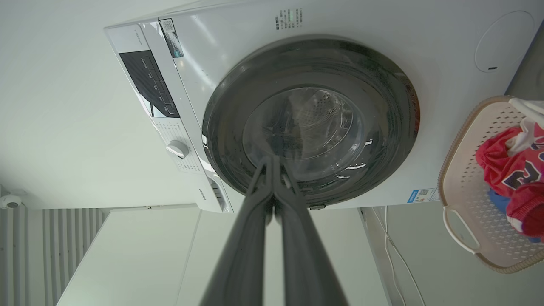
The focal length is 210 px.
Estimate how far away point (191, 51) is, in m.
0.392
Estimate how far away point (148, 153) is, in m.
1.366
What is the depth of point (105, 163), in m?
1.431
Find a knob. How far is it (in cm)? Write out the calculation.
Position in the image: (177, 148)
Endpoints: (169, 143), (188, 154)
Apparent size = sqrt((188 - 169)**2 + (154 - 143)**2) = 22 px
Actual size ~ 5.4 cm
Depth = focal length * actual size / apparent size = 210 * 5.4 / 22 = 51.5 cm
